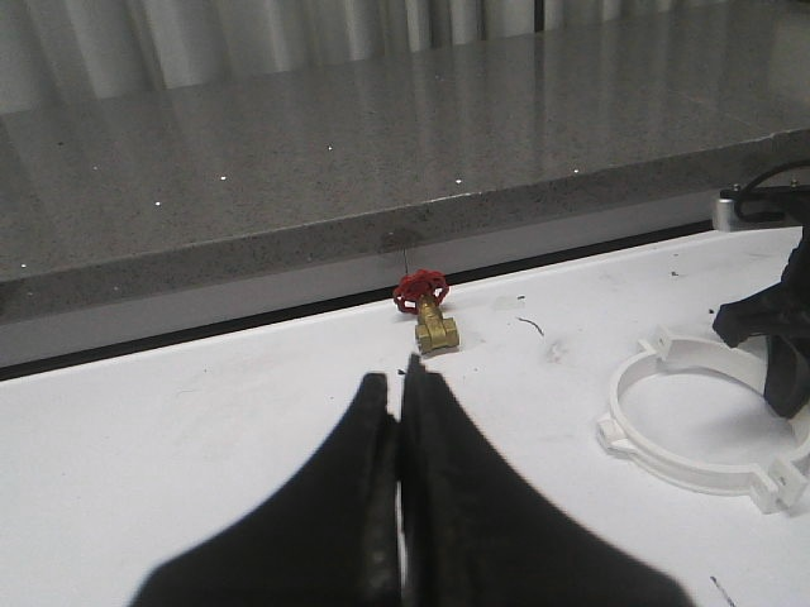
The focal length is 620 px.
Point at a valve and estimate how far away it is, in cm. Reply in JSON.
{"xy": [423, 290], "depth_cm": 55.5}
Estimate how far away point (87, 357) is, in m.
0.58
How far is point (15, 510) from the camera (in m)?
0.43
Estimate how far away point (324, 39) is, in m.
1.11
